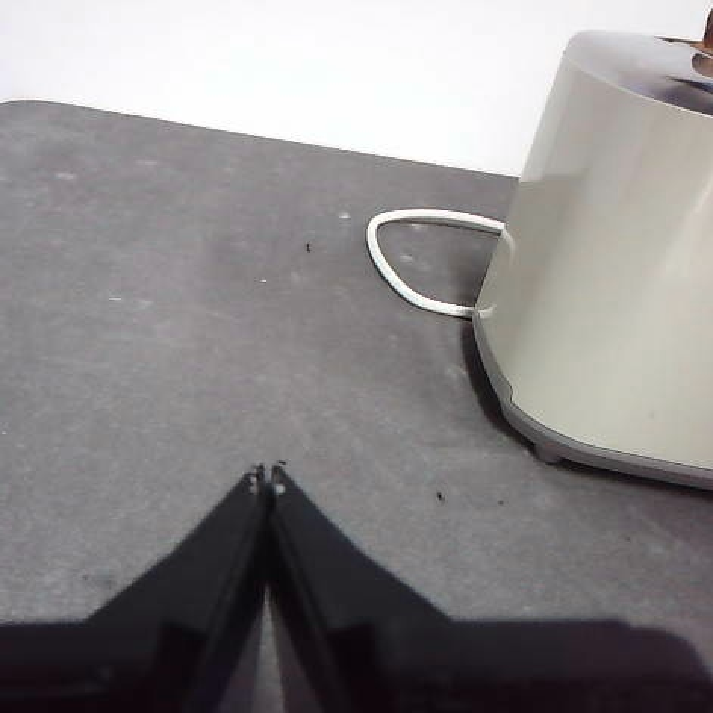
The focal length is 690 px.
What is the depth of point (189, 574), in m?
0.089
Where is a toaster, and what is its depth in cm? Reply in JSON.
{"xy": [633, 259], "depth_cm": 27.5}
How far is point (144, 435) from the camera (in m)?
0.316
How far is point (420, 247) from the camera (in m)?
0.548
